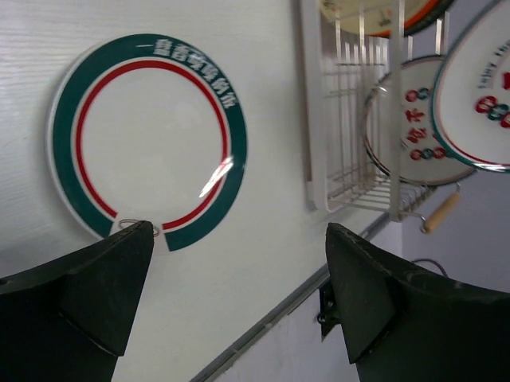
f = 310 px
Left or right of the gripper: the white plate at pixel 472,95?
Right
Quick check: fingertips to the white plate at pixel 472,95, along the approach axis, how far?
Approximately 19.4 centimetres
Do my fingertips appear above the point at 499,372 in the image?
Yes
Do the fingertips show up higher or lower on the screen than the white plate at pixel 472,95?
Lower
